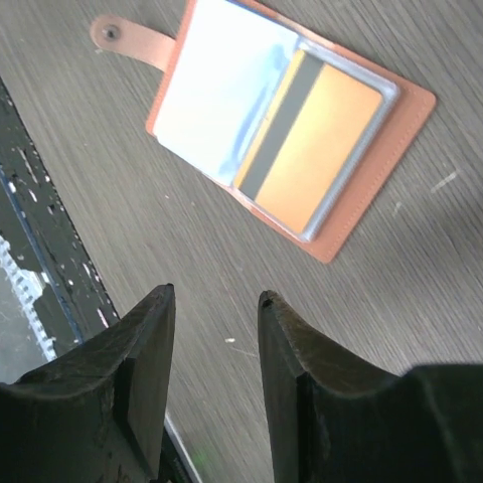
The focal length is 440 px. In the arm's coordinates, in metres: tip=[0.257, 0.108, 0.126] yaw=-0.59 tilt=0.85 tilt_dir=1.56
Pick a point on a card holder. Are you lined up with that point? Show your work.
Card holder: at (289, 118)
Spot straight below the gripper: (327, 244)
Error right in the image ≈ -0.021 m
Error up in the image ≈ 0.069 m
Image right, in the arm's axes = (cos(yaw), sin(yaw)) = (cos(-0.59), sin(-0.59)) = (0.831, -0.556)
Image up, in the arm's axes = (-sin(yaw), cos(yaw)) = (0.556, 0.831)
Move = error right × image right + error up × image up = -0.021 × (0.831, -0.556) + 0.069 × (0.556, 0.831) = (0.021, 0.069) m
Target = tip + move = (0.257, 0.108) + (0.021, 0.069) = (0.278, 0.177) m
Distance to move = √(0.021² + 0.069²) = 0.072 m
Lined up (within 0.02 m)? 0.072 ≥ 0.02, so no
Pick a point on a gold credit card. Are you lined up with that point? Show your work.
Gold credit card: at (324, 105)
Spot straight below the gripper: (327, 244)
Error right in the image ≈ -0.001 m
Error up in the image ≈ 0.075 m
Image right, in the arm's axes = (cos(yaw), sin(yaw)) = (cos(-0.59), sin(-0.59)) = (0.831, -0.556)
Image up, in the arm's axes = (-sin(yaw), cos(yaw)) = (0.556, 0.831)
Move = error right × image right + error up × image up = -0.001 × (0.831, -0.556) + 0.075 × (0.556, 0.831) = (0.041, 0.063) m
Target = tip + move = (0.257, 0.108) + (0.041, 0.063) = (0.298, 0.171) m
Distance to move = √(0.041² + 0.063²) = 0.075 m
Lined up (within 0.02 m)? 0.075 ≥ 0.02, so no
